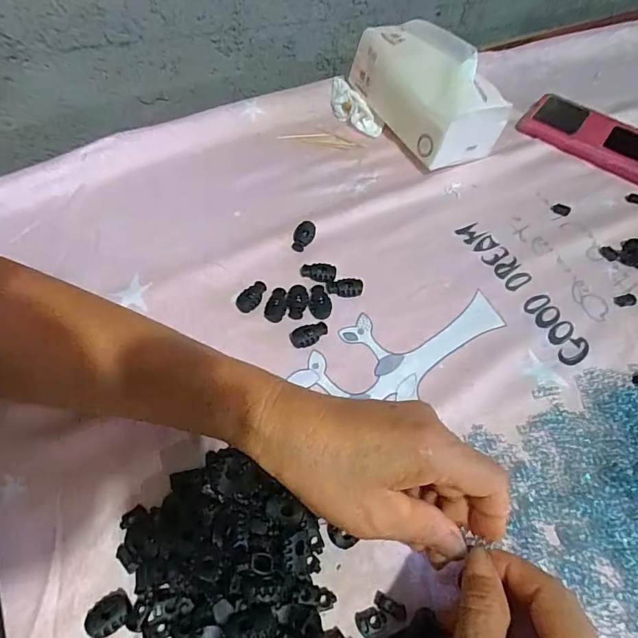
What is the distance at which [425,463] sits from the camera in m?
0.216

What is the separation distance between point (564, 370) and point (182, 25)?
0.695 metres

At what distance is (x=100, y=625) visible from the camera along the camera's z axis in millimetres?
238

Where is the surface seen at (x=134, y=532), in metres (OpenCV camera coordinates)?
(-0.109, 0.126, 0.266)

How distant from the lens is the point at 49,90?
25.98 inches

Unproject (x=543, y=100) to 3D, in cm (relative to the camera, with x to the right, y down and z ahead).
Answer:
(27.1, -26.3, 54.3)

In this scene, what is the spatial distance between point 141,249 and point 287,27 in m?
0.546

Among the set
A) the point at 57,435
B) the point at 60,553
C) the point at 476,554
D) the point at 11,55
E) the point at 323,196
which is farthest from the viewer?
the point at 11,55

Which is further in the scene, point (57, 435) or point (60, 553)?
point (57, 435)

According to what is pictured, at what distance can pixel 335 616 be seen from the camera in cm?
25.4

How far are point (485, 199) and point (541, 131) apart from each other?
0.466 ft

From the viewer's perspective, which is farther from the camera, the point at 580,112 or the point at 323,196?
the point at 580,112

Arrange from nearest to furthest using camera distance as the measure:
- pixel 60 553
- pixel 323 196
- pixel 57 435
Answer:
pixel 60 553 → pixel 57 435 → pixel 323 196

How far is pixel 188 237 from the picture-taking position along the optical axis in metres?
0.403

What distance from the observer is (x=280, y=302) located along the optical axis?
362mm

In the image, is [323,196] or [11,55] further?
[11,55]

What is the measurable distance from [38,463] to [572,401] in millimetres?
370

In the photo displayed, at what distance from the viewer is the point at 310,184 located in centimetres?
45.0

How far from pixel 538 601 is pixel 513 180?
39.3cm

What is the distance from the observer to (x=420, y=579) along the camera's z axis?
267 millimetres

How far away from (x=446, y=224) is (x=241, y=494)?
0.302m

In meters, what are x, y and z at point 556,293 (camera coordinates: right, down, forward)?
(0.207, -0.022, 0.392)

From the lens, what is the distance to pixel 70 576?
25.4cm
